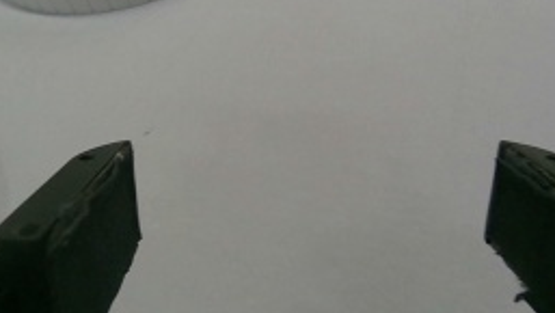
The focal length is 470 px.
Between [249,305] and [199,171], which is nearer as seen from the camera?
[249,305]

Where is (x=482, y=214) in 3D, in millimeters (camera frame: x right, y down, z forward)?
(74, 21, 170)

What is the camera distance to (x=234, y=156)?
0.619 ft

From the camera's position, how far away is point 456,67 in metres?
0.212

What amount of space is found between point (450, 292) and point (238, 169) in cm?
8.7

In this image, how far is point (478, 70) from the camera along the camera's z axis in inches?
8.30

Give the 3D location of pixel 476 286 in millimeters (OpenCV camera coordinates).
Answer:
(65, 42, 155)

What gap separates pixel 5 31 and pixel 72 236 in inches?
8.71

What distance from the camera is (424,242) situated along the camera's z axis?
165 mm

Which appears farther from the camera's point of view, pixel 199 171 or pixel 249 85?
pixel 249 85

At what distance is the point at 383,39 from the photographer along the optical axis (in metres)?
0.225

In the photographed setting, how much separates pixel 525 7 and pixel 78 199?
9.39 inches

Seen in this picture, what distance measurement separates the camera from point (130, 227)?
0.300ft

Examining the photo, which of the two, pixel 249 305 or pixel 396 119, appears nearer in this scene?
pixel 249 305

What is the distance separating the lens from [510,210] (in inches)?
3.46

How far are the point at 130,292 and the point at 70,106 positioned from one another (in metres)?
0.095

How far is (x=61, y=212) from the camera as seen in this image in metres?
0.069

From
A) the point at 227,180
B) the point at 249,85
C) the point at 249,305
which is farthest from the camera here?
the point at 249,85

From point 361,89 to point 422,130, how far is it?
3.2 cm

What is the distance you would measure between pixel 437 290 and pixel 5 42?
232 mm

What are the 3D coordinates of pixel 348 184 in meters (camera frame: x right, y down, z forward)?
(0.027, 0.010, 0.179)

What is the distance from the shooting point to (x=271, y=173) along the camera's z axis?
183 mm

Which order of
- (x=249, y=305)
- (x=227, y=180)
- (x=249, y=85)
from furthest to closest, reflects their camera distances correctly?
(x=249, y=85), (x=227, y=180), (x=249, y=305)
